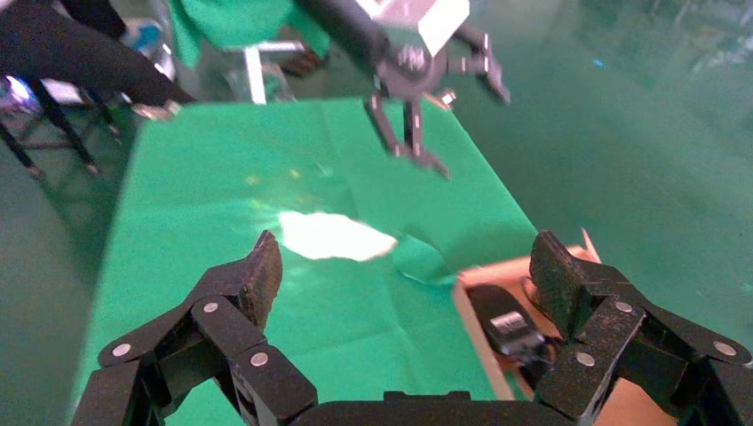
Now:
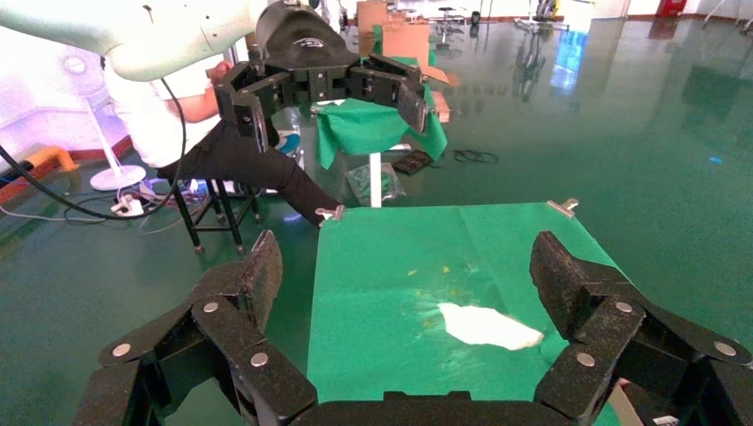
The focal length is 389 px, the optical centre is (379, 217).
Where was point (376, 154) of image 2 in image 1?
[253, 50]
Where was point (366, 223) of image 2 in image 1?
[203, 123]
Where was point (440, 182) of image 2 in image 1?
[334, 85]
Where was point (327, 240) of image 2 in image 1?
[147, 145]
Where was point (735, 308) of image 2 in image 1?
[599, 200]
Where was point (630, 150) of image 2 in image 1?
[525, 52]
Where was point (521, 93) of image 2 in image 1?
out of view
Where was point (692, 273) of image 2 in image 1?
[568, 171]
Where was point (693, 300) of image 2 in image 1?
[566, 196]
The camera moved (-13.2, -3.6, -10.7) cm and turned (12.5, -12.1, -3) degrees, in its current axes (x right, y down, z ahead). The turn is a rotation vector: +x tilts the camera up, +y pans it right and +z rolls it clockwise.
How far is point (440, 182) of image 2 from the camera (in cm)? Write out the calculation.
In image 1: (334, 85)
Lens distortion: small
Corrected for the turn = (334, 85) rotated by (-12.5, 12.1, 3) degrees = (421, 175)
Disparity in x = 421 − 440 = -19 px
Pixels from centre = 421 − 379 = 42 px
Depth = (focal length × move right − pixels from centre × move ahead) ÷ disparity = (389 × (-13.2) − 42 × (-10.7)) ÷ (-19) = (-5134.8 − (-449.4)) ÷ (-19) = -4685.4 ÷ (-19) = 246.6 cm
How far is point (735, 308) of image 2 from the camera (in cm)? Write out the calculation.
In image 1: (599, 200)
Lens distortion: small
Corrected for the turn = (599, 200) rotated by (-12.5, 12.1, 3) degrees = (729, 306)
Disparity in x = 729 − 735 = -6 px, too small to triangulate
Depth ≈ 160.6 cm
